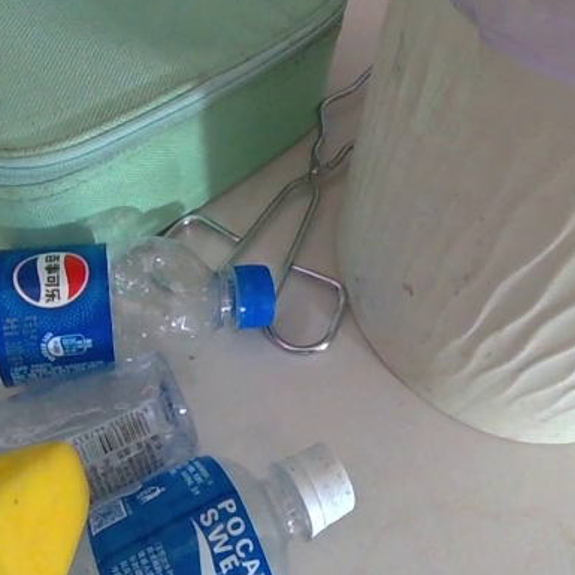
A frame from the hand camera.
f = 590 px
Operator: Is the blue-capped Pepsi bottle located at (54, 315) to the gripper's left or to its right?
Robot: left
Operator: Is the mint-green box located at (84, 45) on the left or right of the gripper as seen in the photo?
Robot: left
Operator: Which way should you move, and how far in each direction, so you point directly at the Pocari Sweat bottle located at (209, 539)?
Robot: left by 53 mm; down by 93 mm
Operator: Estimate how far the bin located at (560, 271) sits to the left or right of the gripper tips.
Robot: right by 57 mm
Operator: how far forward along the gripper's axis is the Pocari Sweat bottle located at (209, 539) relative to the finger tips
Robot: 60 mm
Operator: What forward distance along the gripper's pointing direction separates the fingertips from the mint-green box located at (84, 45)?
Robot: 195 mm
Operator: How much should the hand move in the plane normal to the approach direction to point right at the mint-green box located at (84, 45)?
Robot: left by 124 mm; up by 44 mm
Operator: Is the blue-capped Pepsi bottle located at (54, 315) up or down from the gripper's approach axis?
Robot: down
